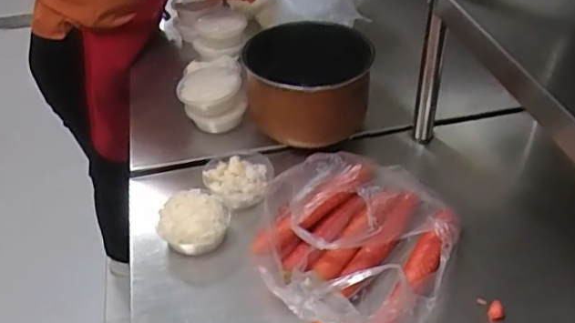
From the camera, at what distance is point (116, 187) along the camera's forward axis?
1.506 meters

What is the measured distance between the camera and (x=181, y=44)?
1291mm

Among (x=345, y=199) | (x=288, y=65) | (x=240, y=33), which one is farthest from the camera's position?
(x=240, y=33)

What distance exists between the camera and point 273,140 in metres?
1.053

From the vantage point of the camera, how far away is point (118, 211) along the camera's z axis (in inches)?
61.64

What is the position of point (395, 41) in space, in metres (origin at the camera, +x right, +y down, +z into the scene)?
(0.253, -0.280, 1.342)

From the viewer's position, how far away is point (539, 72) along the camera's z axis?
3.508 ft

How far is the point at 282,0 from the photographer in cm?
113.0

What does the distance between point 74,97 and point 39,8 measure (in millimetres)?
237

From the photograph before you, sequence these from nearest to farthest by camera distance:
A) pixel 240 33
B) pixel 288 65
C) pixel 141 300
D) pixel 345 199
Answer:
1. pixel 141 300
2. pixel 345 199
3. pixel 288 65
4. pixel 240 33

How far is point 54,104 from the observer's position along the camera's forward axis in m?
1.414

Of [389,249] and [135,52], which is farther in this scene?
[135,52]

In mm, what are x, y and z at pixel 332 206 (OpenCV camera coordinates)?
(66, 67, 851)

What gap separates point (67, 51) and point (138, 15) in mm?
171

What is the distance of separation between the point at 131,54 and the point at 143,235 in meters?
0.506

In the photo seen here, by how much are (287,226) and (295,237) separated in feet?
0.067

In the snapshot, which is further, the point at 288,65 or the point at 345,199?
the point at 288,65

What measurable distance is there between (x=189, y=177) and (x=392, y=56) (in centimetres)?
63.0

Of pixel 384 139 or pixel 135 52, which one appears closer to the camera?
pixel 384 139

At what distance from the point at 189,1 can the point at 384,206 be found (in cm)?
74.6

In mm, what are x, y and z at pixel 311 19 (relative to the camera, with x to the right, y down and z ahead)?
(44, -261, 1060)

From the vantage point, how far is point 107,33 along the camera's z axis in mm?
1212

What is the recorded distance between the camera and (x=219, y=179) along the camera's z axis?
924mm
